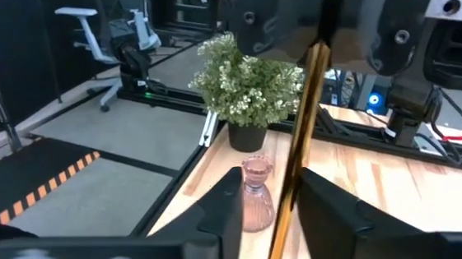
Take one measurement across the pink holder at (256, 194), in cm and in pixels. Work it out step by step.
True size: about 10.3 cm
Edges: (257, 154), (259, 230)
Size in the image = sqrt((259 - 257)^2 + (230 - 154)^2) = 76 px
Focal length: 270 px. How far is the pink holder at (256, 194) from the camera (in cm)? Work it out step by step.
Depth = focal length * true size / size in the image = 270 * 10.3 / 76 = 36.6 cm
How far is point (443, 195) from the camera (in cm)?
44.5
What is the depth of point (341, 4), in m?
0.080
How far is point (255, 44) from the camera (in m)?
0.103
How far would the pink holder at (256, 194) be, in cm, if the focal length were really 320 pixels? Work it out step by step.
Depth = focal length * true size / size in the image = 320 * 10.3 / 76 = 43.4 cm
